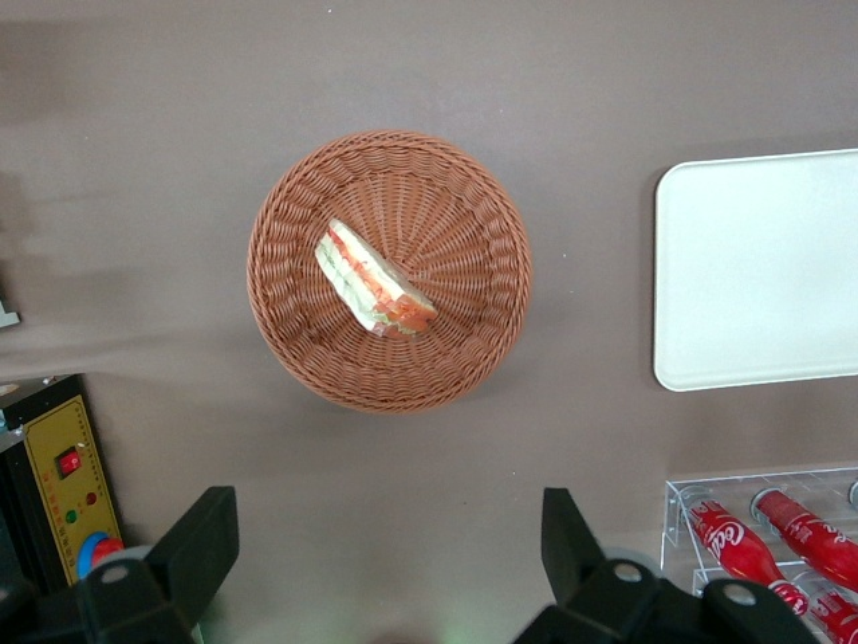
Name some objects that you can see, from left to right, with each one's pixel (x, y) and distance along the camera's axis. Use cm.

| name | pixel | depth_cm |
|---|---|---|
| black and yellow machine | [59, 515] | 54.7 |
| wrapped sandwich | [377, 295] | 47.4 |
| brown wicker basket | [429, 207] | 56.5 |
| clear plastic bin | [685, 562] | 68.9 |
| red soda bottle | [740, 552] | 55.1 |
| white tray | [756, 259] | 59.9 |
| red soda bottle | [822, 546] | 56.7 |

